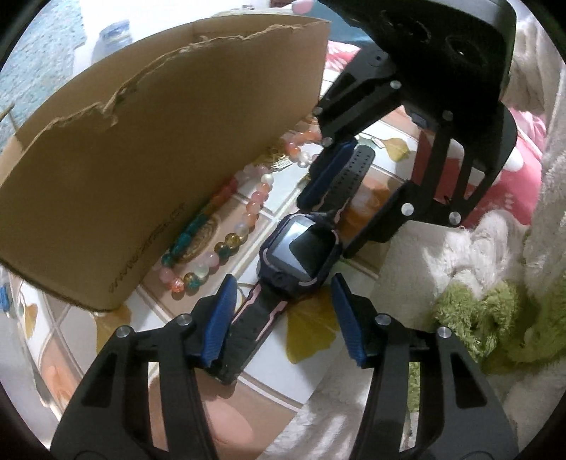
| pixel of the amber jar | not in this picture |
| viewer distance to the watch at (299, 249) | 120 millimetres |
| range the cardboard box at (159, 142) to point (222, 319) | 86 millimetres |
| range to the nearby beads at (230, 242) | 128 millimetres |
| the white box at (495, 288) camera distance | not in this picture |
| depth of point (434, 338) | 60 millimetres |
